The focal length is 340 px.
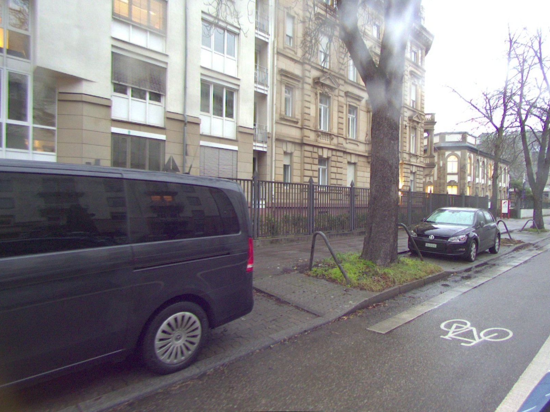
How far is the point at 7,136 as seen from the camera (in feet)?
45.2

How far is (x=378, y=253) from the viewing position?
7.06m

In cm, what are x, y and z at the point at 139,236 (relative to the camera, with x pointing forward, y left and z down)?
(299, 117, 26)

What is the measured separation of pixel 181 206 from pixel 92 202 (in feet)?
2.45

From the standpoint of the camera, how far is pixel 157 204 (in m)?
3.10

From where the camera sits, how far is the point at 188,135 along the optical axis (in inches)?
597

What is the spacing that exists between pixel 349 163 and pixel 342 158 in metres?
1.58

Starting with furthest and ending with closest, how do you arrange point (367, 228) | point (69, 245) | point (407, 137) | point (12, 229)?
point (407, 137)
point (367, 228)
point (69, 245)
point (12, 229)

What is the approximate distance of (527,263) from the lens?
885 cm

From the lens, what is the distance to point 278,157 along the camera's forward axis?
18.9 metres

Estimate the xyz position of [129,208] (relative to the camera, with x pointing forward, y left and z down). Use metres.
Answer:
(2.96, 1.25, 0.02)

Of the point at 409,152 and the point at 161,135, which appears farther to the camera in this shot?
the point at 409,152

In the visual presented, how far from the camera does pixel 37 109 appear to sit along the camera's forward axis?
46.8 ft

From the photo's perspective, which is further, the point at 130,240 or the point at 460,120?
the point at 460,120

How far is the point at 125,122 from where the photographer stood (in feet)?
43.9

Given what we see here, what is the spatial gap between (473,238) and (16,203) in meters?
9.93

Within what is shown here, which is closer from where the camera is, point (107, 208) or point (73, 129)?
point (107, 208)

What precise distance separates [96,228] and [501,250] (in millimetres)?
12246

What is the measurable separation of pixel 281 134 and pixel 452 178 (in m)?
29.4

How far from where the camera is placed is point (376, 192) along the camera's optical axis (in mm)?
7117

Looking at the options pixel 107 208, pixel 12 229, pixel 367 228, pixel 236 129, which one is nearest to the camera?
pixel 12 229

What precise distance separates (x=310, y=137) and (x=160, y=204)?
59.1 feet

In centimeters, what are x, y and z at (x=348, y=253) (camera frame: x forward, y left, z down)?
(847, -185, 114)
